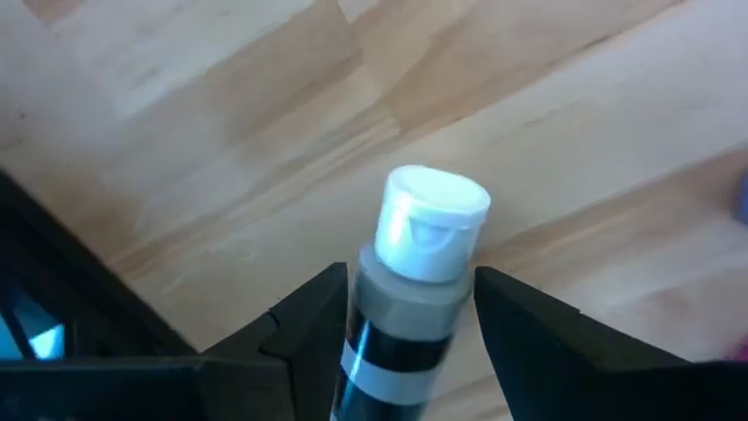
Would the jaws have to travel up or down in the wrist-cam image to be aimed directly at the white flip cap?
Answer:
Direction: up.
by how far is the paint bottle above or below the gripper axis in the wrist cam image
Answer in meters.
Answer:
About 0.011 metres down.
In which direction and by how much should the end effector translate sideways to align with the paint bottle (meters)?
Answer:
About 0.010 metres to the left.
